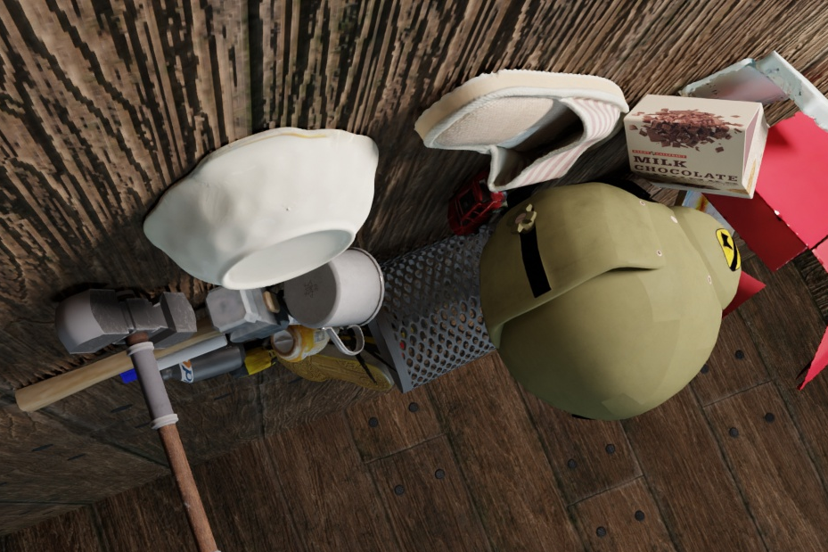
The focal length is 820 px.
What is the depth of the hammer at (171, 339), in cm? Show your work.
Edge pixels: (15, 392), (278, 306)
True size across the view ~ 30.4 cm
Apparent size = sqrt((278 - 15)**2 + (392 - 306)**2) = 277 px
Depth = focal length * true size / apparent size = 820 * 30.4 / 277 = 90.0 cm
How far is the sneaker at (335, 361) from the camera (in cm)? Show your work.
Edge pixels: (271, 349), (392, 369)
True size across the view ~ 17.5 cm
Apparent size = sqrt((392 - 271)**2 + (369 - 349)**2) = 123 px
Depth = focal length * true size / apparent size = 820 * 17.5 / 123 = 116.7 cm
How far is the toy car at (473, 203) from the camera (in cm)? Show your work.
Edge pixels: (453, 233), (504, 191)
True size across the view ~ 6.6 cm
Apparent size = sqrt((504 - 453)**2 + (233 - 191)**2) = 66 px
Depth = focal length * true size / apparent size = 820 * 6.6 / 66 = 82.0 cm
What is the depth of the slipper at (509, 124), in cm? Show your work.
Edge pixels: (424, 144), (625, 98)
True size across the view ~ 16.8 cm
Apparent size = sqrt((625 - 424)**2 + (144 - 98)**2) = 206 px
Depth = focal length * true size / apparent size = 820 * 16.8 / 206 = 66.9 cm
